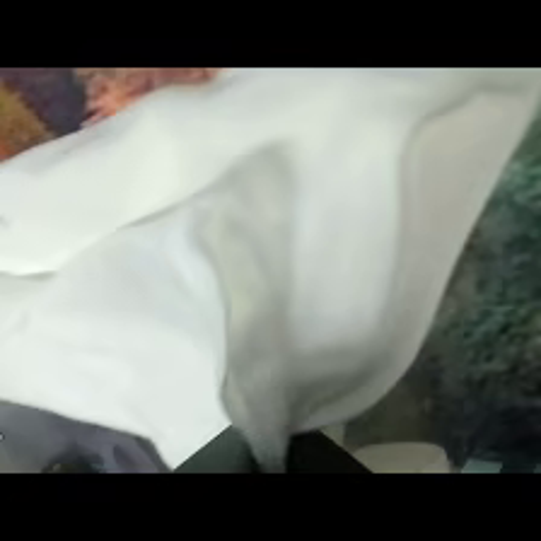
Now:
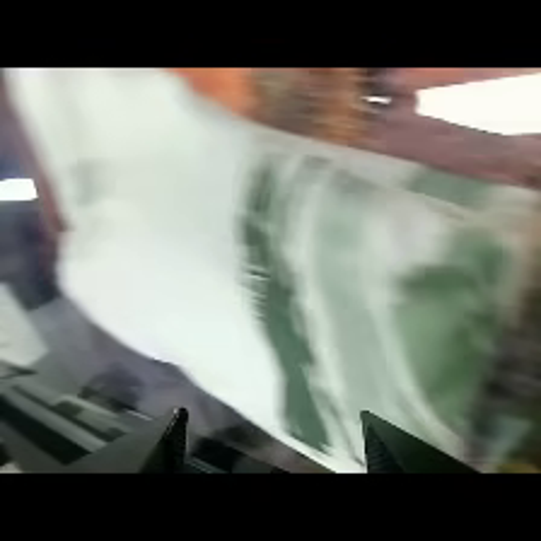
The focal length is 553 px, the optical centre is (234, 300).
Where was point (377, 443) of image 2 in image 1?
on the gripper
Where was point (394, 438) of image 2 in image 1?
on the gripper
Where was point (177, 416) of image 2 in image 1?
on the gripper
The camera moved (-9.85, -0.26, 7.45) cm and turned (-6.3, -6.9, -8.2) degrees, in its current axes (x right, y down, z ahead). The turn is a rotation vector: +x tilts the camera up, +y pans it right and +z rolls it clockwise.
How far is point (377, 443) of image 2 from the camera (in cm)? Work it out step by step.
Same point in image 1: it moves with the camera, so can't triangulate
Depth ≈ 17.0 cm
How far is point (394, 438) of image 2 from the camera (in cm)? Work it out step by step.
Same point in image 1: it moves with the camera, so can't triangulate
Depth ≈ 16.2 cm
